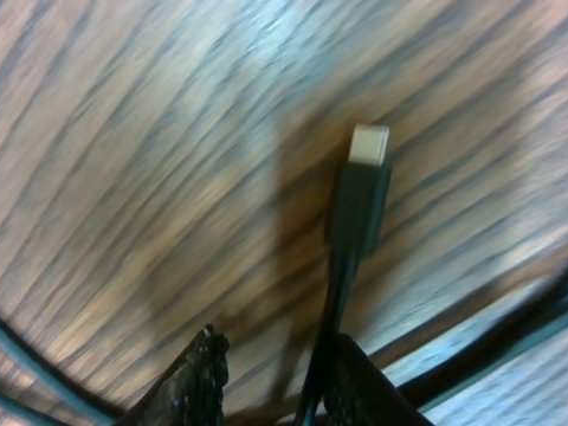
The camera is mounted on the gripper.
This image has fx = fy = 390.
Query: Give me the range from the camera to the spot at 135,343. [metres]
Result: Approx. 0.106 metres.
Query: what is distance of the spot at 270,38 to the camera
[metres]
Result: Approx. 0.084 metres.
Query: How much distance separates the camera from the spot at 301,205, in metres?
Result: Approx. 0.093 metres.
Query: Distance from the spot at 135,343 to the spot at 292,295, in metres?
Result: Approx. 0.047 metres.
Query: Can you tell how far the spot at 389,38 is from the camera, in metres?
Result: Approx. 0.082 metres.
